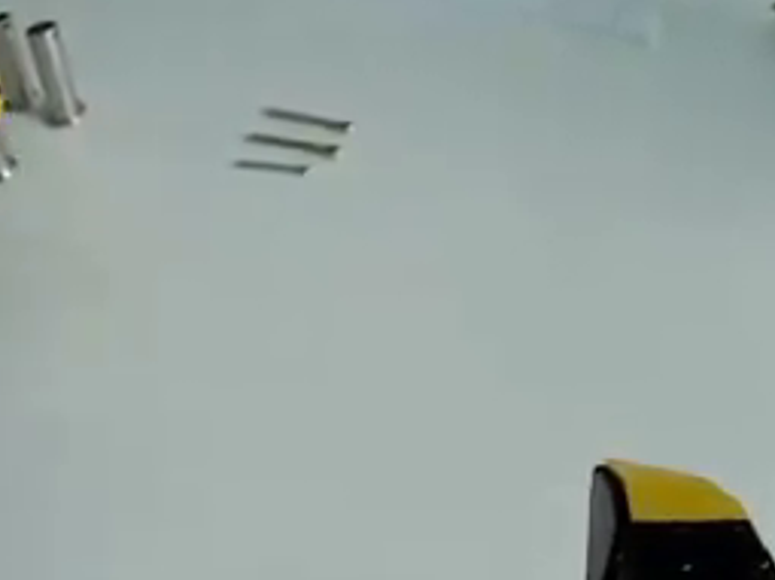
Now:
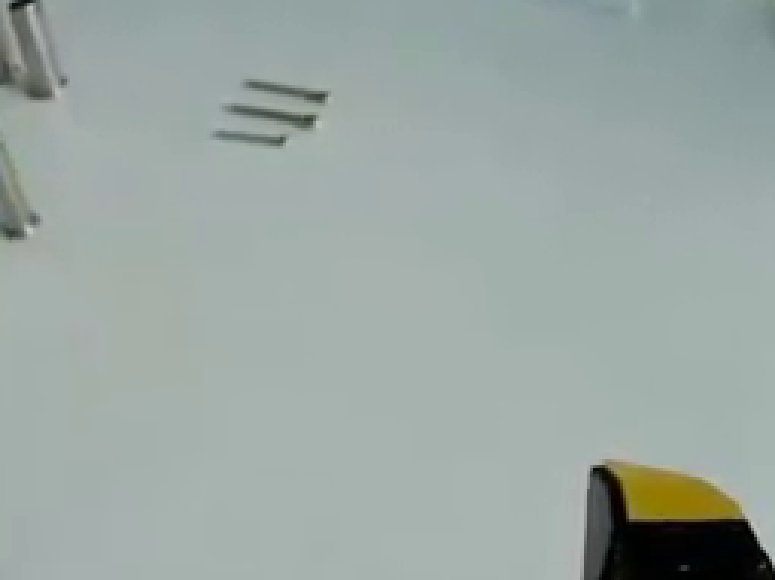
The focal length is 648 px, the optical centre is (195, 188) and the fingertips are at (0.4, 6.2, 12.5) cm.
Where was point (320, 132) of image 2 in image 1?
[341, 160]
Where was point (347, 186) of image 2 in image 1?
[365, 212]
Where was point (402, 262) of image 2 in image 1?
[424, 291]
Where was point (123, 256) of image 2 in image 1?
[142, 282]
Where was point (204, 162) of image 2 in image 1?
[223, 189]
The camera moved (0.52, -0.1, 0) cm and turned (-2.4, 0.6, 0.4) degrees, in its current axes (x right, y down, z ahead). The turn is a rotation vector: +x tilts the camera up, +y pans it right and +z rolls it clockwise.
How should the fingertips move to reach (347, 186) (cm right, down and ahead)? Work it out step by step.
Match in image 1: (365, 212)
Lens distortion: small
With the camera's turn undone = (365, 212) rotated by (2.4, -0.6, -0.4) degrees = (358, 184)
Disparity in x = 358 - 347 = 11 px
Pixels from centre = 358 - 195 = 163 px
Depth = (focal length × move right - pixels from centre × move ahead) / disparity = (648 × 0.52 - 163 × 0) / 11 = (336.96 - 0) / 11 = 336.96 / 11 = 30.6 cm
Right of the camera ≈ 7.4 cm
Down from the camera ≈ -0.1 cm
From the fingertips = (right, down, depth) - fingertips = (7.4, -0.1, 30.6) - (0.4, 6.2, 12.5) = (7.0, -6.3, 18.1) cm
Between the fingers? no
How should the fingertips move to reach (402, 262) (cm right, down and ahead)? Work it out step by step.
Match in image 1: (424, 291)
Lens distortion: too large to triangulate
Depth ≈ 26.1 cm
Right of the camera ≈ 8.7 cm
Down from the camera ≈ 3.1 cm
From the fingertips = (right, down, depth) - fingertips = (8.7, 3.1, 26.1) - (0.4, 6.2, 12.5) = (8.3, -3.1, 13.6) cm
Between the fingers? no
